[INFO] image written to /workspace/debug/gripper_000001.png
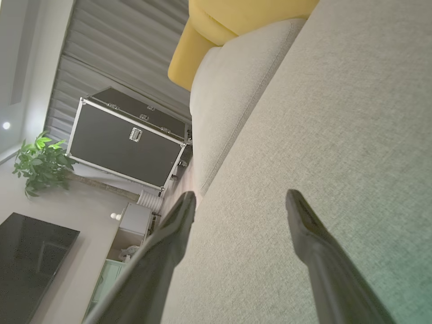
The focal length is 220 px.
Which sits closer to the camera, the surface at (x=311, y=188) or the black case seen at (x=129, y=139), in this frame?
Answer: surface at (x=311, y=188)
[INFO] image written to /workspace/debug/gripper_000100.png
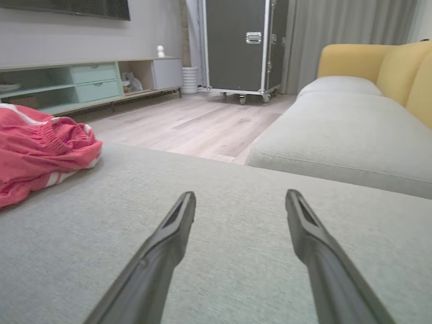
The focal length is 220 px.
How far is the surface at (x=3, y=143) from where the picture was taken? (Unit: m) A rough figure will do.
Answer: 0.3
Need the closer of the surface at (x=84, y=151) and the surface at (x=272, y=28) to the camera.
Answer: surface at (x=84, y=151)
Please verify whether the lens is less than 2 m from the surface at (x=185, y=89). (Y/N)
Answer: N.
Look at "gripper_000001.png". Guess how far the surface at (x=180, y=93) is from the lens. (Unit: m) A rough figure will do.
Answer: 3.6
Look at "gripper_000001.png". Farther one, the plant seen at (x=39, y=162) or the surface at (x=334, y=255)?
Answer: plant seen at (x=39, y=162)
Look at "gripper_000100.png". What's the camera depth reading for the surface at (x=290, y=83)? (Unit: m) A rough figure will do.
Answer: 3.3
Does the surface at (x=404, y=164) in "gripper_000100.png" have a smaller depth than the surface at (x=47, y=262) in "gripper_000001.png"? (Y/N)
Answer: Y.
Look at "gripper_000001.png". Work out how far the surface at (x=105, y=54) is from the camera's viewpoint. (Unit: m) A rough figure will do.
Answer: 3.3
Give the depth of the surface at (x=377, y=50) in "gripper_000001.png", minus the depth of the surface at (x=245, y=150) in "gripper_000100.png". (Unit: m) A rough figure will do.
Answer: -1.2
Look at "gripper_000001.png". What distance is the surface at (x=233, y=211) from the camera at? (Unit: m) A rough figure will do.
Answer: 0.3
